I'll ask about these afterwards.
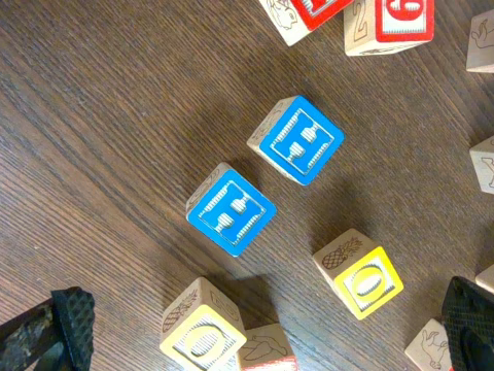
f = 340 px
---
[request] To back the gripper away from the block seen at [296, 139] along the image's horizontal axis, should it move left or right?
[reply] left
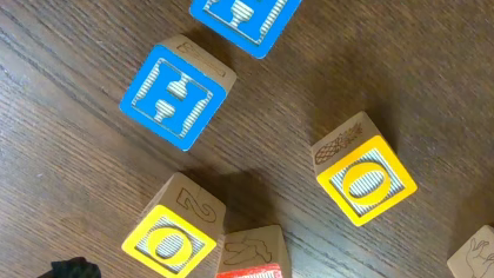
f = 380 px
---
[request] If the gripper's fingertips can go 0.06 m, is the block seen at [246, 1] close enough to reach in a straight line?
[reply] no
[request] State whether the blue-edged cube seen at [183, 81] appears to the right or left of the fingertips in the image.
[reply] left
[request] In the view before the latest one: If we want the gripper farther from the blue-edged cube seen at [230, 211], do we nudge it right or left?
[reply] right
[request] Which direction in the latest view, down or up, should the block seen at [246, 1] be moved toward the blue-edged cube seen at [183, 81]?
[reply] down
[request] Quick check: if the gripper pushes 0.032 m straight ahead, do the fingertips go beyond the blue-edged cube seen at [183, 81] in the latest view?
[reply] no
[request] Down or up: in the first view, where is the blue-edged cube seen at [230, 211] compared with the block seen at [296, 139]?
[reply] down
